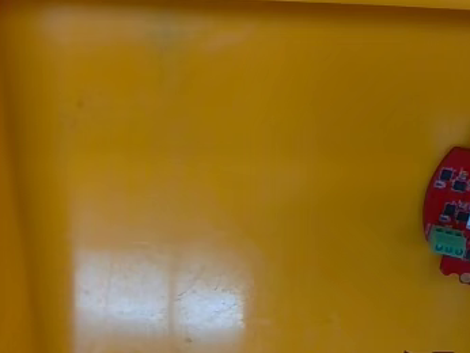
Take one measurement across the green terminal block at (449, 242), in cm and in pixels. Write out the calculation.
True size ~ 1.8 cm
Endpoints: (430, 239), (464, 245)
Size in the image = sqrt((464 - 430)**2 + (245 - 239)**2) = 35 px
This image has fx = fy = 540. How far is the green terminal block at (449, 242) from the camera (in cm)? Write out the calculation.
Distance = focal length * true size / size in the image = 540 * 1.8 / 35 = 27.8 cm
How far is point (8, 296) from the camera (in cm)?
27.1
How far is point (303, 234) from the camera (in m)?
0.278
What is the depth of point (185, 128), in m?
0.259
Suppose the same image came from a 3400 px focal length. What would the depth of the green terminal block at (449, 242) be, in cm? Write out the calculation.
Distance = focal length * true size / size in the image = 3400 * 1.8 / 35 = 174.9 cm
